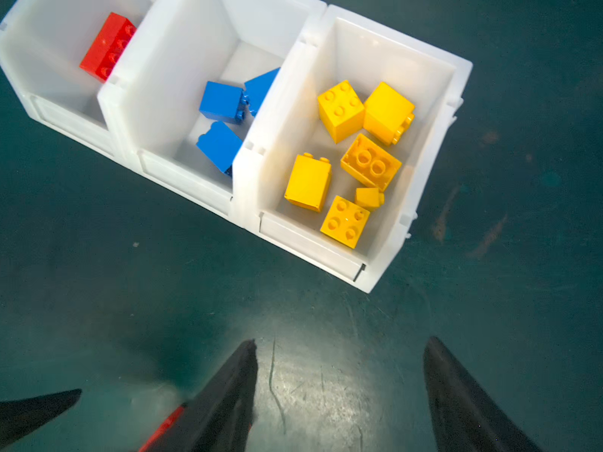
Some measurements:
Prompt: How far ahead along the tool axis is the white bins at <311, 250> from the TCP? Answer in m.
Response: 0.117 meters

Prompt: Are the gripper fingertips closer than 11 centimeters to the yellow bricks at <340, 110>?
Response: no

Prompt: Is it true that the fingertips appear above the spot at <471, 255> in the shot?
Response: no

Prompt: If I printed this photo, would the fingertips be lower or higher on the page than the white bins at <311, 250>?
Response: lower

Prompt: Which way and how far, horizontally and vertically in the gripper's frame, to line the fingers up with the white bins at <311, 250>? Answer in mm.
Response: 18 millimeters to the left / 30 millimeters down

